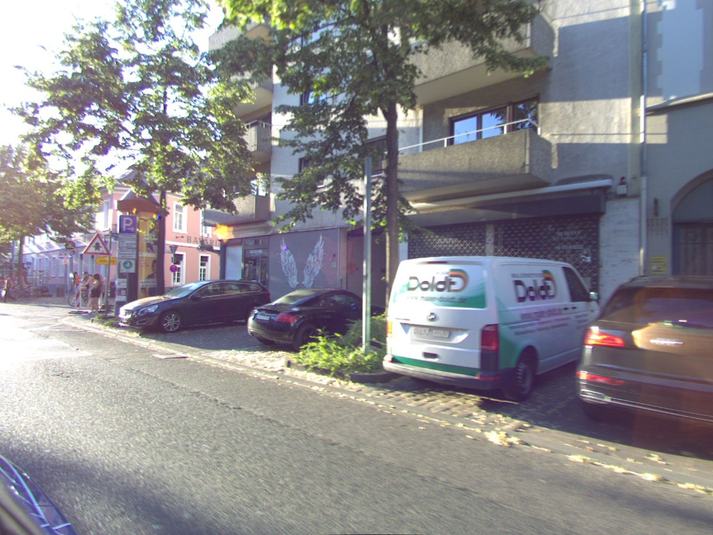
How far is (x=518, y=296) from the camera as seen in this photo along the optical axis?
5.66 metres

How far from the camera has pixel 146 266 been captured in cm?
1773

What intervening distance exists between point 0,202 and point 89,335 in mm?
26883

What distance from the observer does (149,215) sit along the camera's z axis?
17.9m

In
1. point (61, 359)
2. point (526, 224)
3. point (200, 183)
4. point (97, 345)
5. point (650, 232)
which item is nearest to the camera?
point (61, 359)

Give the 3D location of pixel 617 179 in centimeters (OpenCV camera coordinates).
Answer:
(624, -205, 1029)

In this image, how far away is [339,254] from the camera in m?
17.0

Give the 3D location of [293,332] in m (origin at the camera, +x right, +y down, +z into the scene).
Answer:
(-1.31, 1.33, 9.38)

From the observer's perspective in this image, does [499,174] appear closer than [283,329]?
No

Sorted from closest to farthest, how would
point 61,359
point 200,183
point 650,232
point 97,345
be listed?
point 61,359 → point 650,232 → point 97,345 → point 200,183

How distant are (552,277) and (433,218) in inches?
280

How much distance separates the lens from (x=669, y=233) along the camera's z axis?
955 cm

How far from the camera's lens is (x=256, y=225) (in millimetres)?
20649

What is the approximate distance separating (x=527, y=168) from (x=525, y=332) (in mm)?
5962

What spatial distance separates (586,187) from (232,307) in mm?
10662

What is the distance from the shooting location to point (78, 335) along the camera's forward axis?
12843 millimetres

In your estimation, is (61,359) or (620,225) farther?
(620,225)

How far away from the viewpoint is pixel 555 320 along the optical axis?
633cm

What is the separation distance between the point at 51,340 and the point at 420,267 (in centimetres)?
1043

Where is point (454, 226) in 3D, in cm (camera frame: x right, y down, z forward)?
(294, -120, 1316)

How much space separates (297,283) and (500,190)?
9519 mm

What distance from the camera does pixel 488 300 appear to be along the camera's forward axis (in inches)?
211

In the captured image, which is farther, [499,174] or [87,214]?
[87,214]
